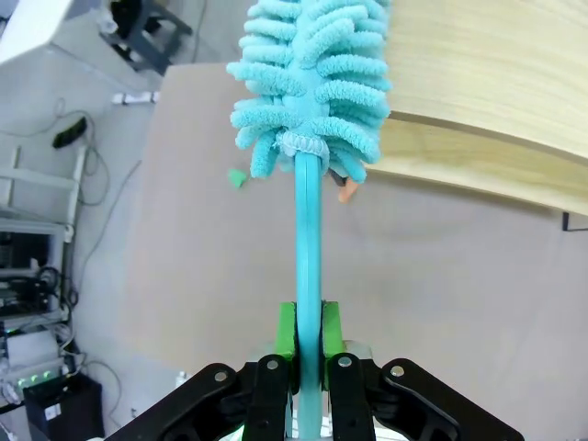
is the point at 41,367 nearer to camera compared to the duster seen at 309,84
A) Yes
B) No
B
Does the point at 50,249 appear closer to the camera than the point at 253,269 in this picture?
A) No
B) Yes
A
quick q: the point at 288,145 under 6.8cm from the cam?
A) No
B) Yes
A
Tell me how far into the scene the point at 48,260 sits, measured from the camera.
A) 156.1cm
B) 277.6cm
A
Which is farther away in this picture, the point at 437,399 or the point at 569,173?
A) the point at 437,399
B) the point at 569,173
B
